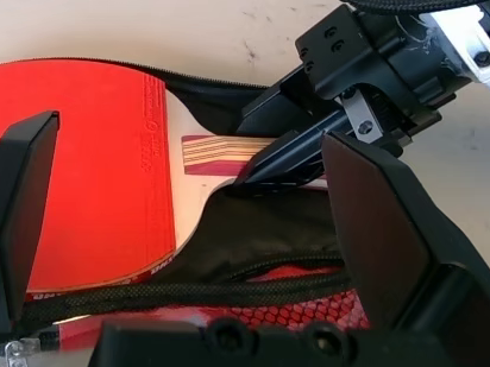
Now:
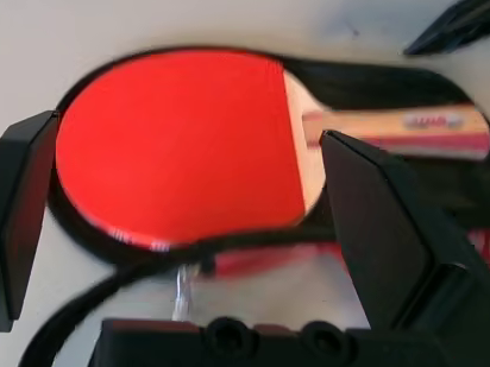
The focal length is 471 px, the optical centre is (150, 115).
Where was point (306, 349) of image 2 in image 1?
on the gripper
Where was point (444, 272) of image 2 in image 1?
on the gripper
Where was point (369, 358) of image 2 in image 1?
on the gripper
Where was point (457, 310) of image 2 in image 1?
on the gripper
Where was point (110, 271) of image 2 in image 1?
out of view
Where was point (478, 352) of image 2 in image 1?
on the gripper
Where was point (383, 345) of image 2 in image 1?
on the gripper
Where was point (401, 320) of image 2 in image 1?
on the gripper
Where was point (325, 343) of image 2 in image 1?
on the gripper
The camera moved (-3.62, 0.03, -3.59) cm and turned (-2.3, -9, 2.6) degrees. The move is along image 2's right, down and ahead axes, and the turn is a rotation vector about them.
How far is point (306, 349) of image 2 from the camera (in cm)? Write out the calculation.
In image 1: it moves with the camera, so can't triangulate
Depth ~ 6.0 cm
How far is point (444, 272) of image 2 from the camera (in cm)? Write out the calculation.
In image 1: it moves with the camera, so can't triangulate
Depth ~ 7.7 cm
